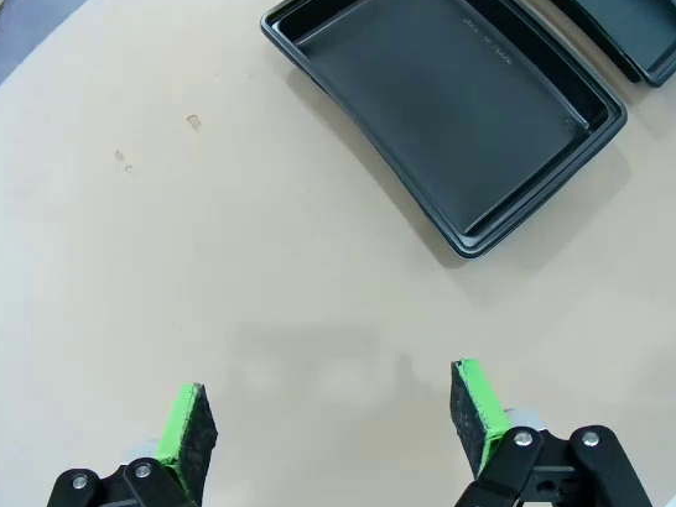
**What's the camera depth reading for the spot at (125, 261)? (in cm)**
26.6 cm

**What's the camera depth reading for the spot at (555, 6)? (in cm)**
26.2 cm

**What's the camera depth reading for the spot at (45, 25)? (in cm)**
122.8 cm

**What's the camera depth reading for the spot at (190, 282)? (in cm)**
26.1 cm

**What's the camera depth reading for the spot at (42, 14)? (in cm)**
124.1 cm

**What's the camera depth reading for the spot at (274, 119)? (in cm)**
26.9 cm

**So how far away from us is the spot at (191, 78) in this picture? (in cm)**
27.9 cm

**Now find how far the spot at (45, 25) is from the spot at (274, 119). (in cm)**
158.7 cm

